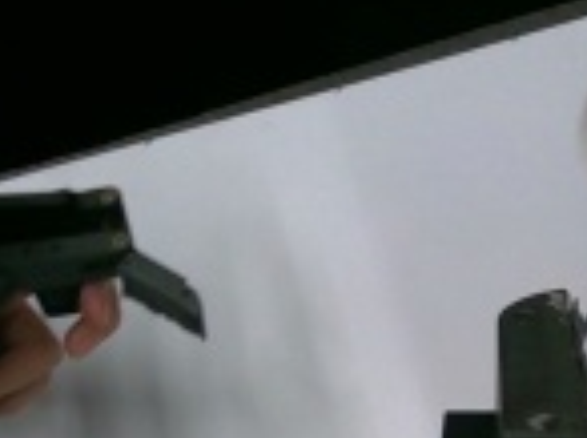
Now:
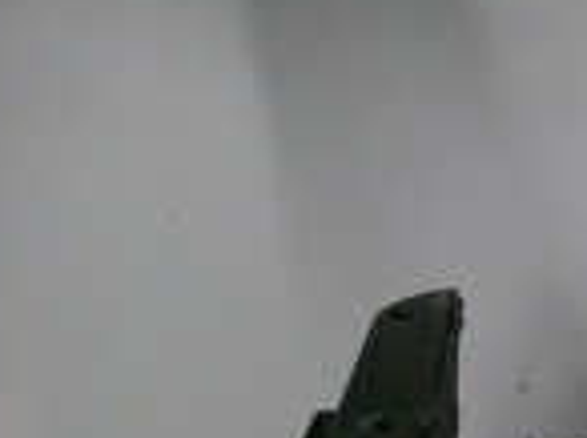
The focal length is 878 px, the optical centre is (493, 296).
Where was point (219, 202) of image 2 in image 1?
out of view
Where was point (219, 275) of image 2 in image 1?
out of view
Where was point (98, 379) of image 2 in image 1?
out of view
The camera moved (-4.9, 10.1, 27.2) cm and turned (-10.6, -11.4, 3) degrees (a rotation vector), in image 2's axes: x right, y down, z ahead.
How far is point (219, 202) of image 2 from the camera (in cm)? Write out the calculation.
Same point in image 1: out of view, so can't triangulate
Depth by eye ~ 15.5 cm
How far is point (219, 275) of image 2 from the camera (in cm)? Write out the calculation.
Same point in image 1: out of view, so can't triangulate
Depth by eye ~ 14.9 cm
